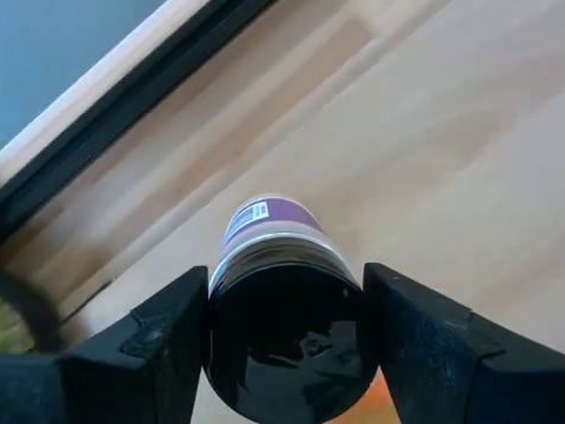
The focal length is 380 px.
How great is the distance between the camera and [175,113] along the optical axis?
0.762 feet

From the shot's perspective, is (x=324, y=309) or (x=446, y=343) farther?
(x=324, y=309)

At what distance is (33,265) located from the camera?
0.775 feet

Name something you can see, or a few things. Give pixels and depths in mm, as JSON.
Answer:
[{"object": "black-capped spice jar", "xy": [281, 309], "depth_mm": 87}]

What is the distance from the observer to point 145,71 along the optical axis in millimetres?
212

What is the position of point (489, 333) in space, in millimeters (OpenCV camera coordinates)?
(35, 21, 68)

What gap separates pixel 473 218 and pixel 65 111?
0.788 ft

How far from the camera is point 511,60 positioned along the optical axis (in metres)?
0.204

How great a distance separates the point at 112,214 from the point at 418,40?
20.2 centimetres

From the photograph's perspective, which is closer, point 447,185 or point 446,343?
point 446,343

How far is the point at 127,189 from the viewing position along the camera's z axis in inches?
9.28

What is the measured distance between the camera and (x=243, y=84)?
0.770 ft

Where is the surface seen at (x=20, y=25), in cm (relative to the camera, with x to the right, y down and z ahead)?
(-16.1, -11.5, 22.0)

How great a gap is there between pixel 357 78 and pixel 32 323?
212 mm

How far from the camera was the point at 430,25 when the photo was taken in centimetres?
19.8

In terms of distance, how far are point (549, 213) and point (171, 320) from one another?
222 millimetres

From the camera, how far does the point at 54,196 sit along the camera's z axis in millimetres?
231

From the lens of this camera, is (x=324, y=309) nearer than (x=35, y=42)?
Yes
